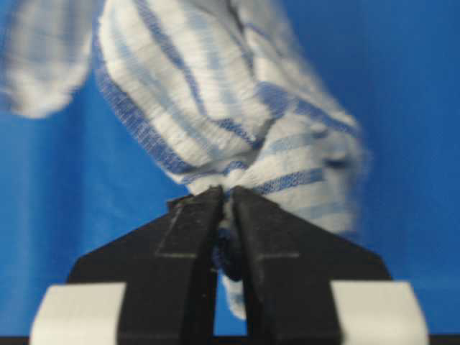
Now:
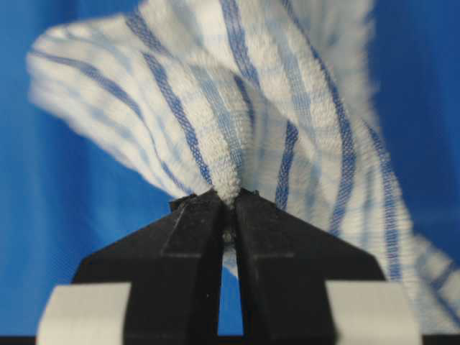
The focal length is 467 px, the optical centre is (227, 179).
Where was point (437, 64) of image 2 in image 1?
out of view
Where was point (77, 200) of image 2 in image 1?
[62, 236]
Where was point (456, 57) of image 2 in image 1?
out of view
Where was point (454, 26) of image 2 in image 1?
out of view
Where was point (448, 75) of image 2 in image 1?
out of view
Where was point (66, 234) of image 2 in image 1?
[47, 273]
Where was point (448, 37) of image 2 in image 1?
out of view
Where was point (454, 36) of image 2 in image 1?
out of view
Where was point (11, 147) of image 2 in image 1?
out of view
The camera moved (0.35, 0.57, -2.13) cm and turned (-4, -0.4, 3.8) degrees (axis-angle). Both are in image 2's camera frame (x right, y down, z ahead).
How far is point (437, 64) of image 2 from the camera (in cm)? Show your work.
In image 1: out of view, so can't triangulate
Depth ≈ 25.7 cm
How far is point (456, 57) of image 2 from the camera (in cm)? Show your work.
In image 1: out of view, so can't triangulate
Depth ≈ 25.7 cm
